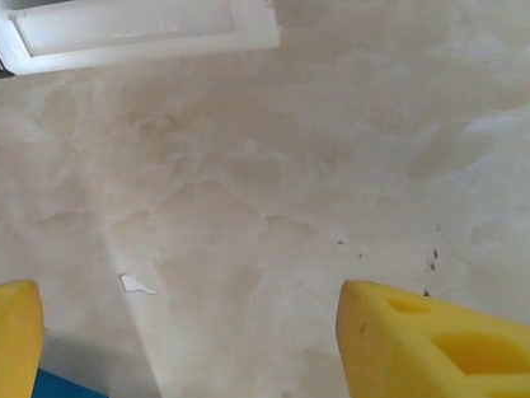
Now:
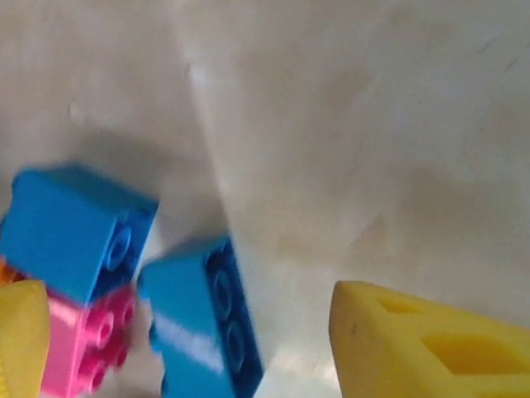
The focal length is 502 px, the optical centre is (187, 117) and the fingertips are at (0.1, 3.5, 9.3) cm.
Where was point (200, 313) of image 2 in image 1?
out of view
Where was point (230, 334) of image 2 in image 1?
out of view
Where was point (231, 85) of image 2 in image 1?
[157, 287]
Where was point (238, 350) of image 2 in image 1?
out of view
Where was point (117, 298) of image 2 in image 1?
out of view
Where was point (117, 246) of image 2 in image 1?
out of view
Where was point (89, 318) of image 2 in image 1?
out of view
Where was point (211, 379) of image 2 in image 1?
out of view
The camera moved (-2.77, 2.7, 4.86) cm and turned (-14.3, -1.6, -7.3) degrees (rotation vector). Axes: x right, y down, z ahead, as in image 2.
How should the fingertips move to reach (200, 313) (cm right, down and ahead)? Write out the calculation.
Match in image 1: out of view, so can't triangulate
Depth by eye: about 14.2 cm
Right of the camera = (x - centre x) * depth / focal length = (200 - 187) * 14.2 / 502 = 0.4 cm
Down from the camera = (y - centre y) * depth / focal length = (313 - 117) * 14.2 / 502 = 5.5 cm
Offset = (right, down, depth) - fingertips = (0.4, 5.5, 14.2) - (0.1, 3.5, 9.3) = (0.3, 2.0, 4.9) cm
Between the fingers? no
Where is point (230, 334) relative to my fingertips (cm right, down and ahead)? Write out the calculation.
Match in image 1: out of view, so can't triangulate
Depth by eye: about 14.8 cm
Right of the camera = (x - centre x) * depth / focal length = (230 - 187) * 14.8 / 502 = 1.3 cm
Down from the camera = (y - centre y) * depth / focal length = (334 - 117) * 14.8 / 502 = 6.4 cm
Offset = (right, down, depth) - fingertips = (1.3, 6.4, 14.8) - (0.1, 3.5, 9.3) = (1.2, 2.9, 5.5) cm
Between the fingers? no
